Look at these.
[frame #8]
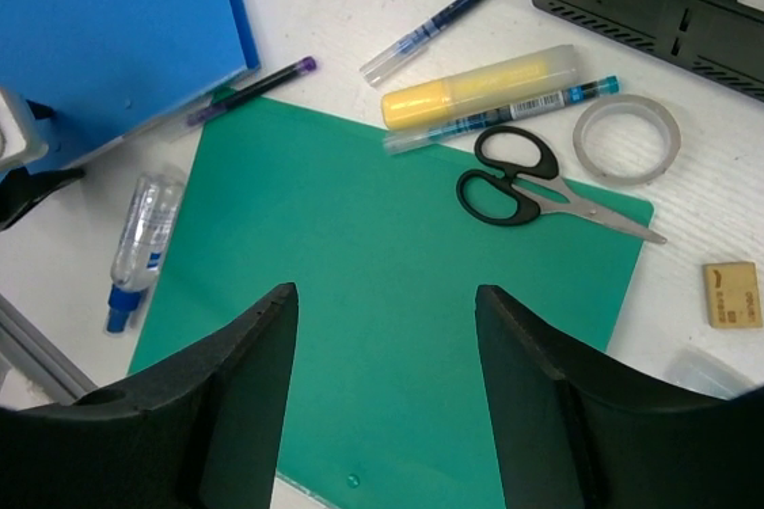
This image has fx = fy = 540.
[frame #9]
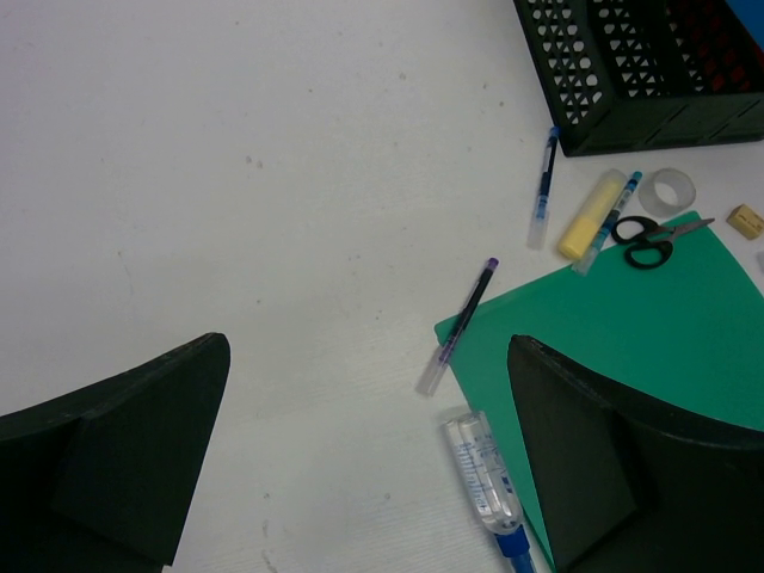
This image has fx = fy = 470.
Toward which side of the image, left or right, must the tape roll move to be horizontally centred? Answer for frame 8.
left
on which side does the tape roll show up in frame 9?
right
